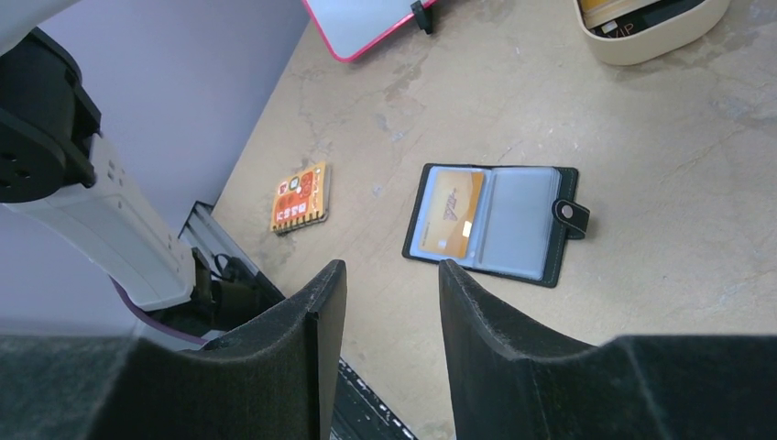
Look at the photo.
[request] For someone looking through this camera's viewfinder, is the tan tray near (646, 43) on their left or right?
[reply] right
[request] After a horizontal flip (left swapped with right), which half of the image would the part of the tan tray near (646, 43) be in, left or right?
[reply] left
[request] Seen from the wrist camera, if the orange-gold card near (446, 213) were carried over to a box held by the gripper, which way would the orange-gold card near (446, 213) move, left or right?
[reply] left
